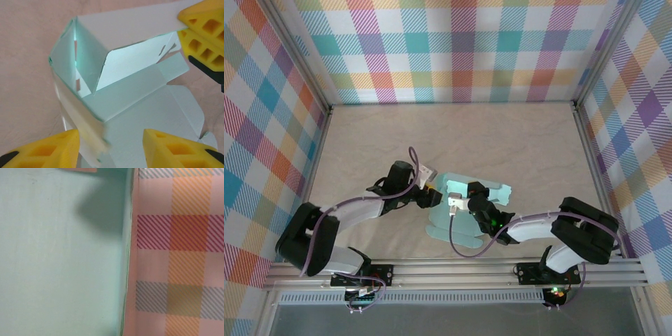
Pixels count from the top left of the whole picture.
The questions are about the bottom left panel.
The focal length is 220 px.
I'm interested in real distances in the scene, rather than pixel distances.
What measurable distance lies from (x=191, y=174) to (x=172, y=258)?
0.205 meters

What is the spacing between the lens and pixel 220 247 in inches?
21.03

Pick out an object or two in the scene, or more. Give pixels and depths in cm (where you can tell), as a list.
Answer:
- plaid wall [208, 243]: 54.1 cm
- paper box [28, 256]

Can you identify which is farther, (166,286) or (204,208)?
(166,286)

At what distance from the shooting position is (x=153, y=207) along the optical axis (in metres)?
0.567

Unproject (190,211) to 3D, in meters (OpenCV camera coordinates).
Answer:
(0.190, -0.098, 0.543)

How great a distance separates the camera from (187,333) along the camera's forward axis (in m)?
0.587

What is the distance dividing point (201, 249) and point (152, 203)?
0.546ft

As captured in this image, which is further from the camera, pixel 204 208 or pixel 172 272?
pixel 172 272

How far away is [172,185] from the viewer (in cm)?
54.7

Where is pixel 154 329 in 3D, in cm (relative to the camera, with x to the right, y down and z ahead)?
(12.1, 21.9, 61.3)

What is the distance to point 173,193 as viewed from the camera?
1.802ft

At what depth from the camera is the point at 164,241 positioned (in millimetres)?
571

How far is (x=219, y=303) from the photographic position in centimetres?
55.1

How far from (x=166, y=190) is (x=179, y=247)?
14.3 centimetres

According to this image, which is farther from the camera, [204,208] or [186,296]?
[186,296]

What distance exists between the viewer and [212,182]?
521mm

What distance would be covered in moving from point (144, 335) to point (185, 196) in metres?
0.394
